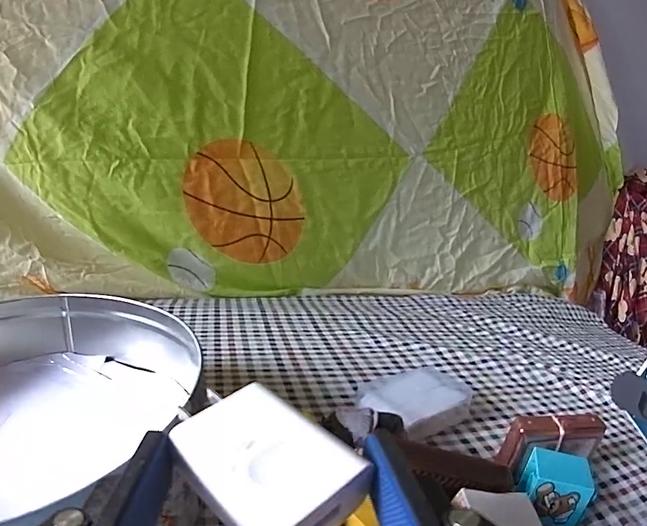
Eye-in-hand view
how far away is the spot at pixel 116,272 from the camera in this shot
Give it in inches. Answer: 19.2 in
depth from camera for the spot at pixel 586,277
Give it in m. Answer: 0.766 m
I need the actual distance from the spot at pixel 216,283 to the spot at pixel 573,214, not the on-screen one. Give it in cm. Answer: 64.3 cm
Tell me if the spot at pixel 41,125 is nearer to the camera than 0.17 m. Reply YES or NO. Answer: NO
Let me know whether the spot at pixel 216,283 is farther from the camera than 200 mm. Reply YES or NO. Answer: YES
